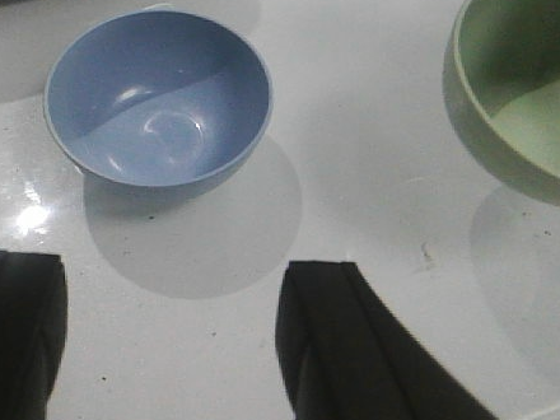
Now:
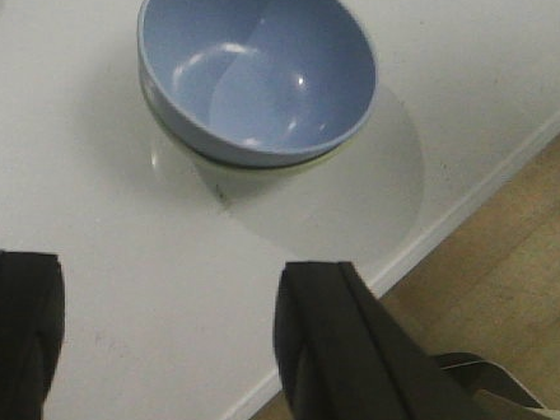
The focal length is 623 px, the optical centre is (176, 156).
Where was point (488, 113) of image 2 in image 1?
out of view
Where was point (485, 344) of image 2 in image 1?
out of view
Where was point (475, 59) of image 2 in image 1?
out of view
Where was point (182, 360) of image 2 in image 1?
hidden
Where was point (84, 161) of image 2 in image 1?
[297, 176]
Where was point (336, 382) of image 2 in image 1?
on the gripper
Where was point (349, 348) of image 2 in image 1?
on the gripper
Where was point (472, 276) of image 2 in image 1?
out of view
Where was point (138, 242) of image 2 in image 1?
hidden
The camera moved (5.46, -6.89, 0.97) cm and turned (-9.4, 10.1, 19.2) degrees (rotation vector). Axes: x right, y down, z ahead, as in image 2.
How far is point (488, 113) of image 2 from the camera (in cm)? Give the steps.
Match in image 1: out of view, so can't triangulate
Depth: about 39.6 cm
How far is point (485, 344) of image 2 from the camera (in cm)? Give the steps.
Match in image 1: out of view, so can't triangulate
Depth: about 113.1 cm
